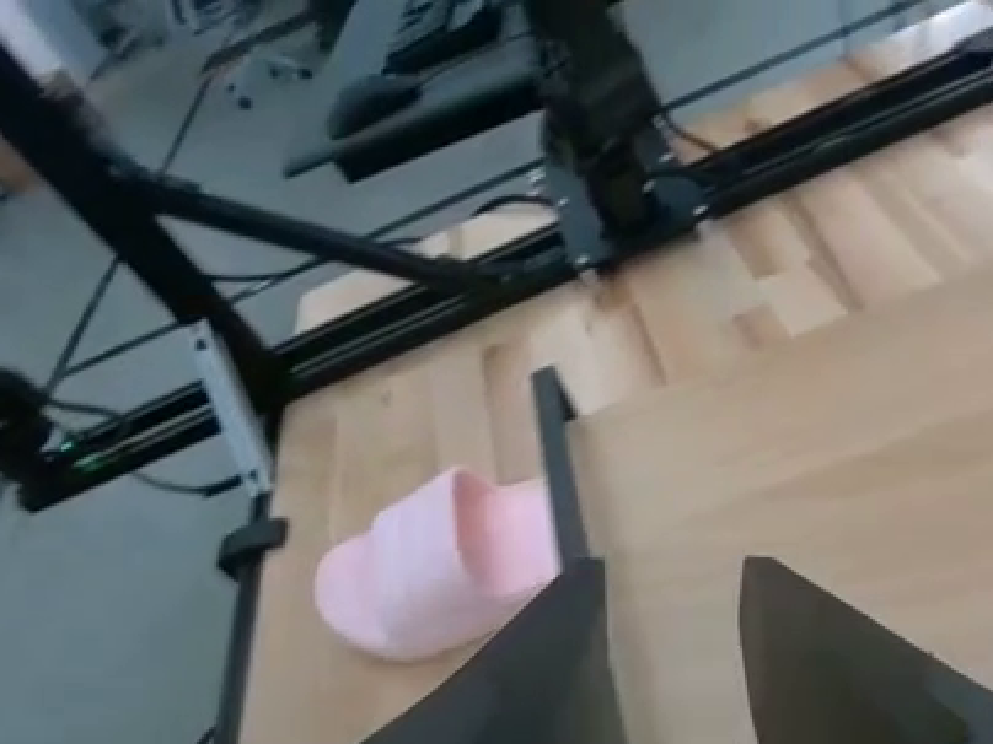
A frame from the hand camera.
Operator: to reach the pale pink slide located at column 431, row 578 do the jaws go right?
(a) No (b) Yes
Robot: (a) No
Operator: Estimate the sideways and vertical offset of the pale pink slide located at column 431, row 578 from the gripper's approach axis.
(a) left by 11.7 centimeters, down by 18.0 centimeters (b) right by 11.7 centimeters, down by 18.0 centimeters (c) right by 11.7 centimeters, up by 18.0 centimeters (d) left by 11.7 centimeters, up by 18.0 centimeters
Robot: (a) left by 11.7 centimeters, down by 18.0 centimeters
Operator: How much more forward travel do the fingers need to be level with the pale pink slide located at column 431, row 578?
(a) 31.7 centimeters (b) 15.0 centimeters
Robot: (a) 31.7 centimeters
